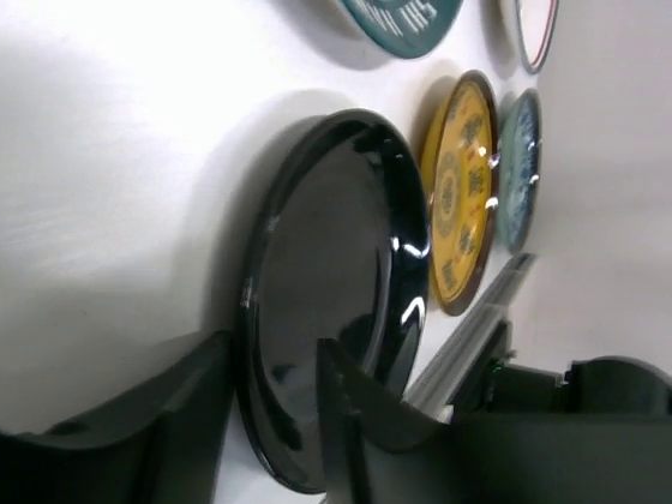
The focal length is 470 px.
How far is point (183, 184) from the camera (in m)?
0.130
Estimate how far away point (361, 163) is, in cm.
19.4
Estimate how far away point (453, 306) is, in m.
0.322
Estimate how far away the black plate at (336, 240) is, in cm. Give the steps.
True span ≈ 14.6 cm
Edges: (305, 493), (360, 111)
Span in pixels = sqrt((360 - 305)^2 + (493 - 111)^2) = 386 px
Depth = focal length * true span / span in pixels = 470 * 14.6 / 386 = 17.8 cm
